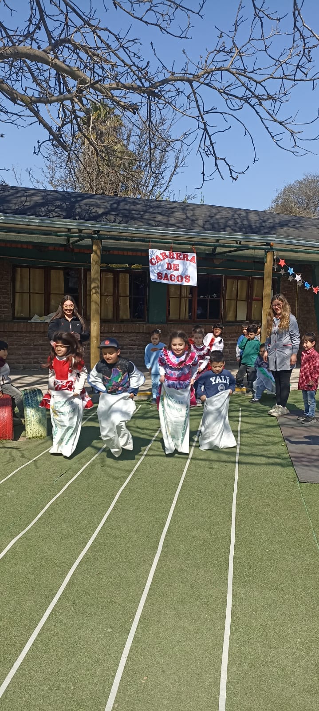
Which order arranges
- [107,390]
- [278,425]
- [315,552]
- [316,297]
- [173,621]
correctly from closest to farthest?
[173,621] → [315,552] → [107,390] → [278,425] → [316,297]

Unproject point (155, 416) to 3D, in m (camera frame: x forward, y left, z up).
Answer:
(7.95, 0.05, -0.93)

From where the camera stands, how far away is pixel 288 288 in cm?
1465

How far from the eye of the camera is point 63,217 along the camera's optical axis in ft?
31.1

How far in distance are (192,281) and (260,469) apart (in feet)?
15.4

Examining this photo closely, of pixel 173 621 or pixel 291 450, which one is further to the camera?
pixel 291 450

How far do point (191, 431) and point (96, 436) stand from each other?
1.26m

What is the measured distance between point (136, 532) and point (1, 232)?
6.25 metres

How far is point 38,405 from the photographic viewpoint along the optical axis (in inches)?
260

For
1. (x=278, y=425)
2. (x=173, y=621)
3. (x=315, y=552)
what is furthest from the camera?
(x=278, y=425)

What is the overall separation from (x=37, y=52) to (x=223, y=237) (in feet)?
14.3

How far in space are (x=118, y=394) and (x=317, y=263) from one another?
8.98m

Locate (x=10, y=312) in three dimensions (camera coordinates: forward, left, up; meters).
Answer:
(11.96, 3.41, 0.98)

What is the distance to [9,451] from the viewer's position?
615cm

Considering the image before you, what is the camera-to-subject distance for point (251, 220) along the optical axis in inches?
505

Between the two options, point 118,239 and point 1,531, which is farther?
point 118,239

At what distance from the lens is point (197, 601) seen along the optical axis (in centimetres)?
313

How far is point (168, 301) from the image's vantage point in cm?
1347

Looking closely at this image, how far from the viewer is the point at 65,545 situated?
149 inches

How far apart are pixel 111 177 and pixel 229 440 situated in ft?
74.8

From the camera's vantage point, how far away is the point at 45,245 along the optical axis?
1120cm

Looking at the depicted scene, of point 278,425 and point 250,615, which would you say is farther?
point 278,425

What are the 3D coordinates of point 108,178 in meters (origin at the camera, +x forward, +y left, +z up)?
(25.95, 2.54, 8.77)
